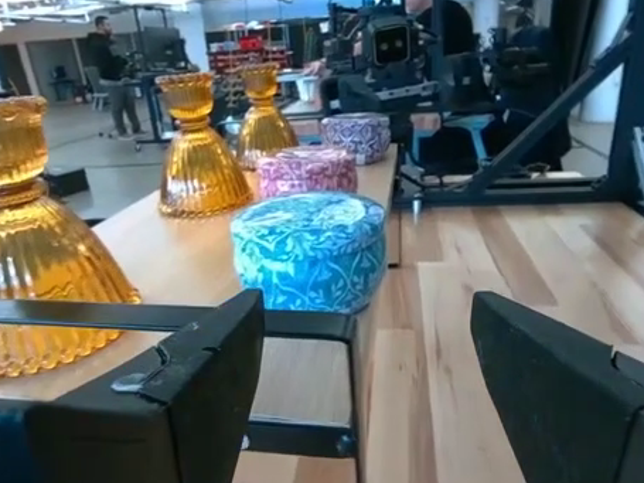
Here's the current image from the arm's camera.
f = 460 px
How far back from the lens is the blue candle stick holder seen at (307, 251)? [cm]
~15.5 centimeters
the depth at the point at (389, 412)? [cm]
~32.9 centimeters
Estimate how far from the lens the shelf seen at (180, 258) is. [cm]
~25.3 centimeters
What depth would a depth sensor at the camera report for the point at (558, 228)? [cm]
~61.4 centimeters
